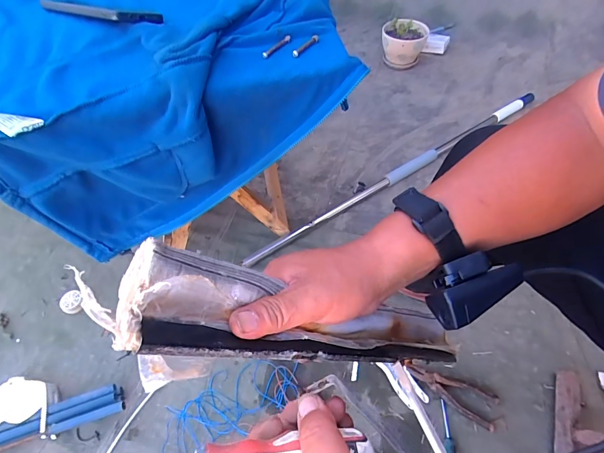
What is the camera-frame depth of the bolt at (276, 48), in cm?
43.3
